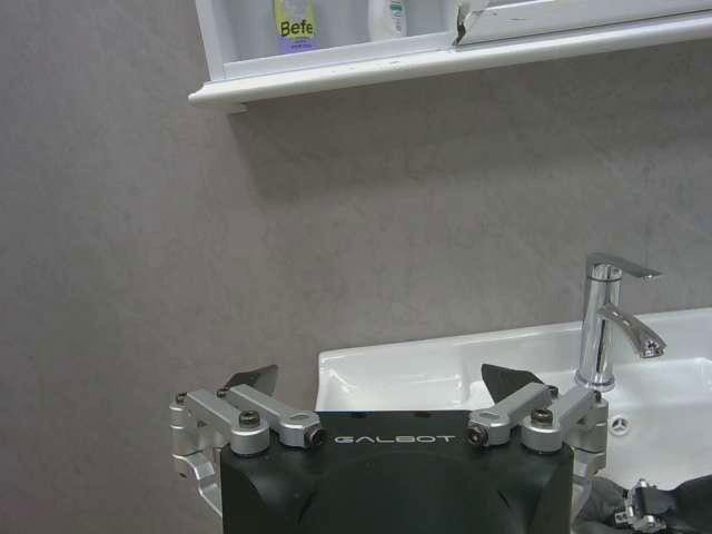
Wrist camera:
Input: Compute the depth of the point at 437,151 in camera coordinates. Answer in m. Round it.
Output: Estimated at 0.60 metres.
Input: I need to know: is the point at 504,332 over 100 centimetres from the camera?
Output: nope
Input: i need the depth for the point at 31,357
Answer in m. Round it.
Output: It's 0.70 metres away.
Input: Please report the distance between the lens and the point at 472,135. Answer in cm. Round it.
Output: 59 centimetres from the camera.
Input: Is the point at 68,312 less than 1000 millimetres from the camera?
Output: yep
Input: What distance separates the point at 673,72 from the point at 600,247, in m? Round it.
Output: They're about 0.24 metres apart.
